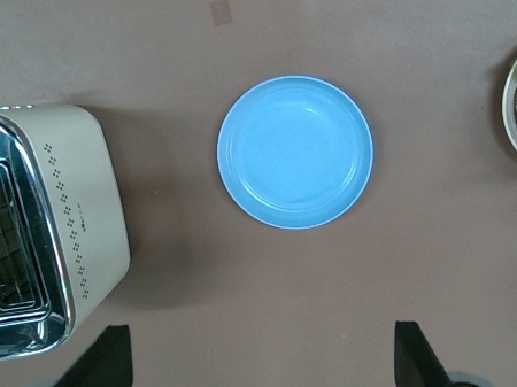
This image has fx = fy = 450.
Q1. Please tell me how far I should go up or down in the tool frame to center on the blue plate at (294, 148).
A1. 4.6 cm up.

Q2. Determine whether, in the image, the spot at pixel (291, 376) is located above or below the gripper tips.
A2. Below.

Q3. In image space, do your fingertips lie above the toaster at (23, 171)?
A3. No.

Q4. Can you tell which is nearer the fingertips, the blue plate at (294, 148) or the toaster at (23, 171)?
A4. The toaster.

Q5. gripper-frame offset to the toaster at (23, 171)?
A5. 24.3 cm left, 3.3 cm up, 25.3 cm forward.

